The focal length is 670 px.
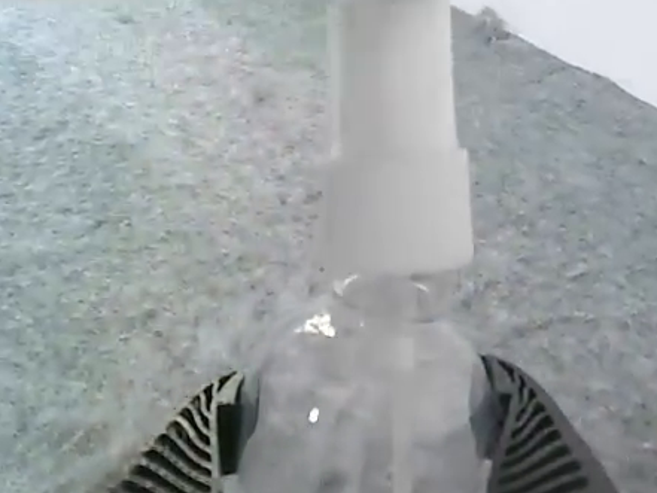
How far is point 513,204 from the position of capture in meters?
0.427

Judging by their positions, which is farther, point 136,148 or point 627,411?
point 136,148

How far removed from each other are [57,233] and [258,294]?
0.380 ft

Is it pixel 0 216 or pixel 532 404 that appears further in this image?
pixel 0 216

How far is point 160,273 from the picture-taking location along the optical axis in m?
0.360

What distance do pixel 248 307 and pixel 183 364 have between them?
0.148 feet

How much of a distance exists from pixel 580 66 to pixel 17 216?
453mm

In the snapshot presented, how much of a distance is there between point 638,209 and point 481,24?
0.907 ft

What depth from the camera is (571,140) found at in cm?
49.1

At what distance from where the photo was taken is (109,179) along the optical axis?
41.5 centimetres

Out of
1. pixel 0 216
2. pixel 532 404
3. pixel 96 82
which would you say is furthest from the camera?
pixel 96 82

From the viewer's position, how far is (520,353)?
0.335 meters

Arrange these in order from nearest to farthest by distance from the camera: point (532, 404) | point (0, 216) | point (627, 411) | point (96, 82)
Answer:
point (532, 404) → point (627, 411) → point (0, 216) → point (96, 82)

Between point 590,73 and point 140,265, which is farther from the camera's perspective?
point 590,73

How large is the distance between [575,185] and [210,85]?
272 millimetres

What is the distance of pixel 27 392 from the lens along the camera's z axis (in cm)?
30.2

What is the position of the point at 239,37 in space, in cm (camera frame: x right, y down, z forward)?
(-7.3, -17.1, 56.1)

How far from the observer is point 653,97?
20.90 inches

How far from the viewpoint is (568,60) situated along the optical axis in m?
0.579

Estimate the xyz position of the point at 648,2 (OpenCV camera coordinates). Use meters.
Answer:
(0.248, -0.190, 0.503)

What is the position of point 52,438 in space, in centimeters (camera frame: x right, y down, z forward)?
(-11.1, 7.8, 28.6)

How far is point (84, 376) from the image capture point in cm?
31.0
